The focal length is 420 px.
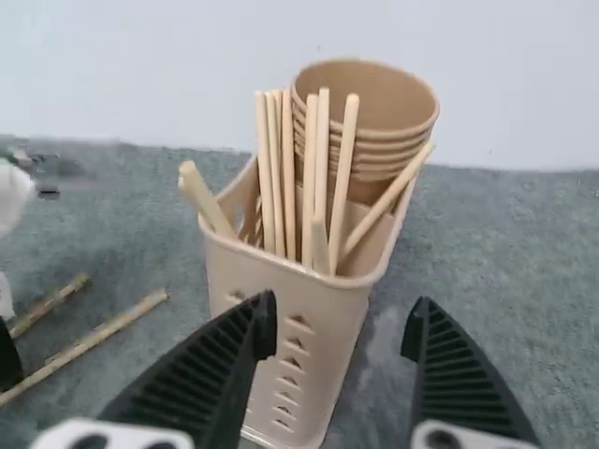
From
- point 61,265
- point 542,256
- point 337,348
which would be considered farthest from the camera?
point 542,256

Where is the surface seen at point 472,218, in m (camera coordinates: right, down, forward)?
(0.172, -0.007, 0.447)

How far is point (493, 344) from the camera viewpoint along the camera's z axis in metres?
0.327

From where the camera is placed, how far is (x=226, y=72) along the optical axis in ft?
1.409

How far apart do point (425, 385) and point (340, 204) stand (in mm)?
117

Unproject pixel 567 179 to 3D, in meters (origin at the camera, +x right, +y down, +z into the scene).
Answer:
(0.323, -0.058, 0.531)

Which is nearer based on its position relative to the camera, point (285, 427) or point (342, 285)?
point (342, 285)

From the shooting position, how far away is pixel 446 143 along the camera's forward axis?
19.80 inches

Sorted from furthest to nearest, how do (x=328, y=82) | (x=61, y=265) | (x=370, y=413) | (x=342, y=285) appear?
(x=61, y=265), (x=370, y=413), (x=328, y=82), (x=342, y=285)

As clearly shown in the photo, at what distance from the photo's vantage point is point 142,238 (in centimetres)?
36.5

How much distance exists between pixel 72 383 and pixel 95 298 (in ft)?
0.218

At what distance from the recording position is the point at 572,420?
0.936 ft

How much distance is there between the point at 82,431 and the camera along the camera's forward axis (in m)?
0.070

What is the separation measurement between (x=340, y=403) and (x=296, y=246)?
0.123m

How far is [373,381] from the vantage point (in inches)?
11.51

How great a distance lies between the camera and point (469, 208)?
46.0 centimetres

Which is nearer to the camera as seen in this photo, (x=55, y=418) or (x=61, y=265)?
(x=55, y=418)

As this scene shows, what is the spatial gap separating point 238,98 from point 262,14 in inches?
3.44

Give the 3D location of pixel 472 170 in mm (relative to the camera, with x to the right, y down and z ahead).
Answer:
(200, -67, 521)

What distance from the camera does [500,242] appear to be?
0.422 metres

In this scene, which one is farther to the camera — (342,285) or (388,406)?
(388,406)

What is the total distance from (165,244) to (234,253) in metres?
0.224
